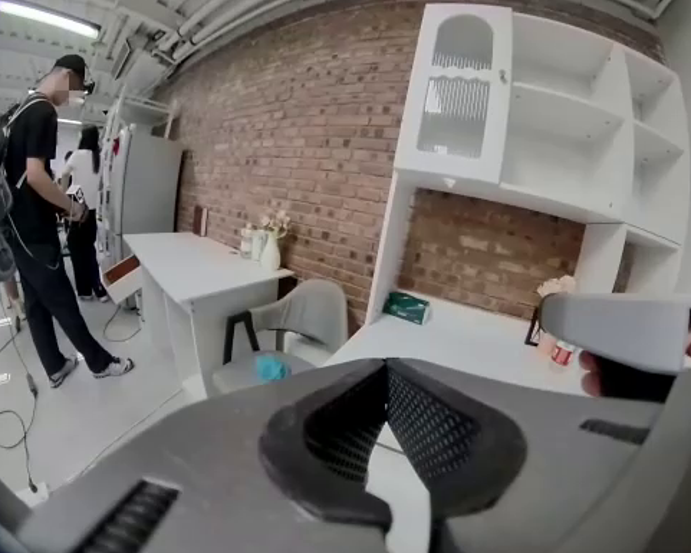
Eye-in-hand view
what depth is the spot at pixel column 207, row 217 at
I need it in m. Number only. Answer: 1.64
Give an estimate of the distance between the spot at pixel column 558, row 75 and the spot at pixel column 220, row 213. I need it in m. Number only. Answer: 2.16
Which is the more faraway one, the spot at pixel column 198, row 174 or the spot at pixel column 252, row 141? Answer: spot at pixel column 198, row 174
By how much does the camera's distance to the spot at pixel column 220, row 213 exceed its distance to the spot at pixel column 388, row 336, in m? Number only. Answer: 0.85
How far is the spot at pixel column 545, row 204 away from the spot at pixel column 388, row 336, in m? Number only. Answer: 0.66
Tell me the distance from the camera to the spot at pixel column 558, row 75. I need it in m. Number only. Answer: 0.38
